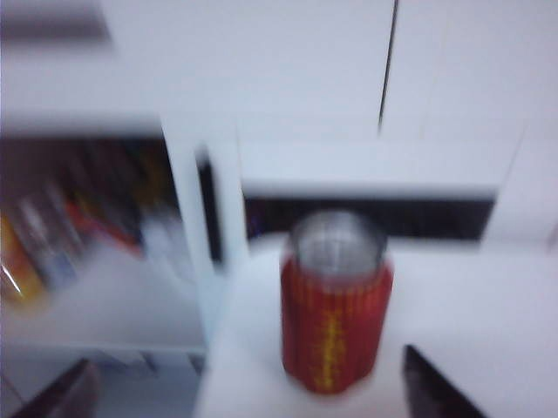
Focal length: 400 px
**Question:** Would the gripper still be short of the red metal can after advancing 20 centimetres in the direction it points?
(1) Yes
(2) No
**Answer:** 2

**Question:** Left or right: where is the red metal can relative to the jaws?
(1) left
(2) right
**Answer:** 2

